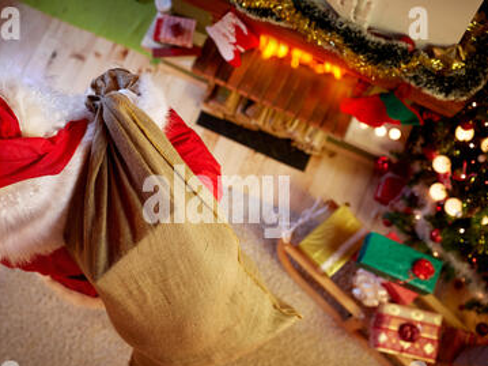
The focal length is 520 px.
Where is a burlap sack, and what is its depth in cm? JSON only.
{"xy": [161, 260], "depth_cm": 125.4}
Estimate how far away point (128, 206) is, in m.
1.195
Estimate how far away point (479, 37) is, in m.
1.516
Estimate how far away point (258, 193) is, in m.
2.101
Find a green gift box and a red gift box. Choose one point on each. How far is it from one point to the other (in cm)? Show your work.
Green gift box: pixel (397, 263), depth ≈ 175.7 cm
Red gift box: pixel (405, 332), depth ≈ 176.5 cm
Difference in the image plane ≈ 24.0 cm
Depth difference = 176.5 − 175.7 = 0.8 cm
Straight-line distance = √(difference in the image plane² + depth difference²) = √(24.0² + 0.8²) = 24.0 cm
